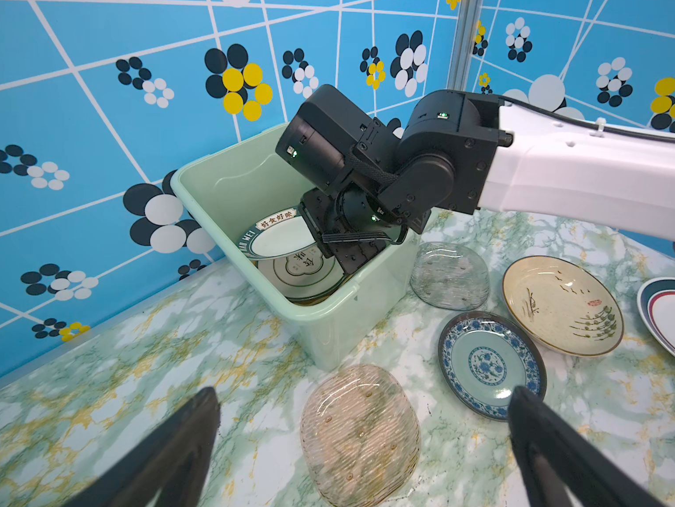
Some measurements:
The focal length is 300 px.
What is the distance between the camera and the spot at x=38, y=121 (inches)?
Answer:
15.2
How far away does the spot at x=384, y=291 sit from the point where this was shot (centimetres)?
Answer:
41.4
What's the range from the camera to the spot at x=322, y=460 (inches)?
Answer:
15.4
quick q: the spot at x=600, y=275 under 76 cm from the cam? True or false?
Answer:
true
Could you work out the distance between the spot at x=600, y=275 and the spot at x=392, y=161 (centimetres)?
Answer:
54.3
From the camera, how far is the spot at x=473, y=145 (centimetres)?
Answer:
18.3
